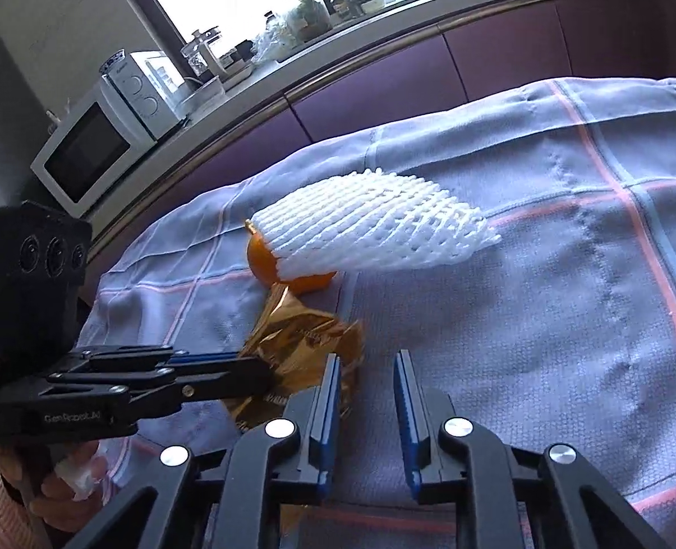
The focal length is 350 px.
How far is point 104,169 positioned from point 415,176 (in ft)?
2.873

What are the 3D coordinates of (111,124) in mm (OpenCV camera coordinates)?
(-572, -371, 667)

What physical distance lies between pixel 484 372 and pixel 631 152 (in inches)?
6.75

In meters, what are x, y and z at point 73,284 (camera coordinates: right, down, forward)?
(-0.157, 0.005, 0.160)

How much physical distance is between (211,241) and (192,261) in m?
0.030

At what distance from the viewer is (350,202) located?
17.1cm

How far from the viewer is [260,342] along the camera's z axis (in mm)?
160

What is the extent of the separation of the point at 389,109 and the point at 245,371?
61.8 cm

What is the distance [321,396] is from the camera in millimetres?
91

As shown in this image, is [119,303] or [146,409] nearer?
[146,409]

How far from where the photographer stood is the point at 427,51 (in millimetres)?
559

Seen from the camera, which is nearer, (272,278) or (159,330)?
(272,278)

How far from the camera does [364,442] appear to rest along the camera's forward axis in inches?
5.16

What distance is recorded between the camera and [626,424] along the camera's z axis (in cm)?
7.8

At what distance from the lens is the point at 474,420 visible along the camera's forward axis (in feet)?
0.373

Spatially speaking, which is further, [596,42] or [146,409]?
[596,42]

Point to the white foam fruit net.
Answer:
[378,228]

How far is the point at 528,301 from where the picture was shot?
0.134m
